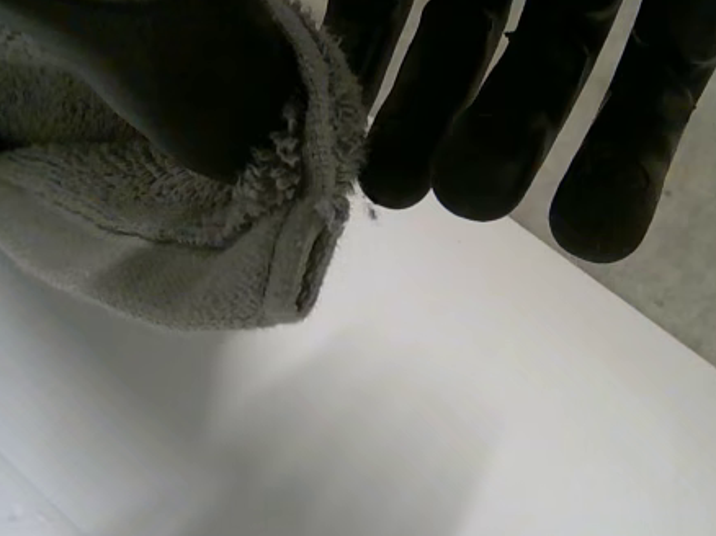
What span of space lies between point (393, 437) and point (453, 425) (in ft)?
0.145

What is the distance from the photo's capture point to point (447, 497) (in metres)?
0.301

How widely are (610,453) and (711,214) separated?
0.303 metres

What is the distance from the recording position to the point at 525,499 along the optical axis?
327mm

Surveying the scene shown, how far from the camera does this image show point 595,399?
0.438 metres

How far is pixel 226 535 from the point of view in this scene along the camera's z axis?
236 millimetres

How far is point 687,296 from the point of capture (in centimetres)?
60.9

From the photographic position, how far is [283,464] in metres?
0.270

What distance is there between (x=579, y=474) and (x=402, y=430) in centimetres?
12.1

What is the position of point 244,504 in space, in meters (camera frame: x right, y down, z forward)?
(-0.043, 0.090, 0.248)

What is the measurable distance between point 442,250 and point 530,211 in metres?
0.189

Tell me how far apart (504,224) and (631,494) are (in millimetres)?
296

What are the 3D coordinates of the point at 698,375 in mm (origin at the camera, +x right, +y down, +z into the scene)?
(306, 96, 560)

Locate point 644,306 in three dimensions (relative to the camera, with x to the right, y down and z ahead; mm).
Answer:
(287, 38, 629)

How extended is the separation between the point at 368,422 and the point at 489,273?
23.4 cm

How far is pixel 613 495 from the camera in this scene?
0.364 meters

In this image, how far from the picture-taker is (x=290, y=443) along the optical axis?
0.920ft

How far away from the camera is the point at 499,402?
37.6cm
